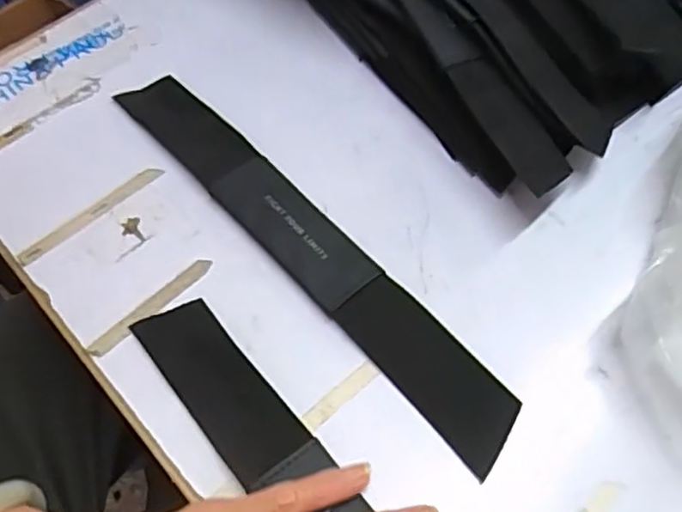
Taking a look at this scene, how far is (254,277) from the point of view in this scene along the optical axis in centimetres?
35.8

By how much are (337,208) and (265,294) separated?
2.61 inches

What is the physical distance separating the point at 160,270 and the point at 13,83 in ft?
0.597

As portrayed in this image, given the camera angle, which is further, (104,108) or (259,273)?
(104,108)

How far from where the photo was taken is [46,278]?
1.193 feet

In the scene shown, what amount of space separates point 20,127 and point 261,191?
6.48 inches

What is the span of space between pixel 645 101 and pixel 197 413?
31.6 centimetres

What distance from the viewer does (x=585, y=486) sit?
302 mm

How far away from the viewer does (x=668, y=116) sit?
40.8 centimetres

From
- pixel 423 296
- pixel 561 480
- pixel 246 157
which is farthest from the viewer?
pixel 246 157

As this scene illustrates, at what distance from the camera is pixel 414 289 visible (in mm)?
351

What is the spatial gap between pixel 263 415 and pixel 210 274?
8.6cm

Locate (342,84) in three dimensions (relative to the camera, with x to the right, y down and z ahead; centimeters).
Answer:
(0.1, -10.9, 42.5)

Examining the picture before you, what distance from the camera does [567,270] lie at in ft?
1.164

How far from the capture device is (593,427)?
31.4cm

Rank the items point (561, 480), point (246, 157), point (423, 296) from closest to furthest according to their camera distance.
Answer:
point (561, 480), point (423, 296), point (246, 157)

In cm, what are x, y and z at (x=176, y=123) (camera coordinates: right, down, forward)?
(-10.1, -8.2, 41.2)

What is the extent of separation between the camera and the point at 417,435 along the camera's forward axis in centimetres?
31.5

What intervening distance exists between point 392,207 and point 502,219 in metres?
0.062

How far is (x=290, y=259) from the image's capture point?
35.7cm

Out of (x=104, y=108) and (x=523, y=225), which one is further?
(x=104, y=108)

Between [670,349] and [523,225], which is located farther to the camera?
[523,225]

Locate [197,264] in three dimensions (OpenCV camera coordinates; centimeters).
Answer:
(-7.9, 0.4, 36.6)
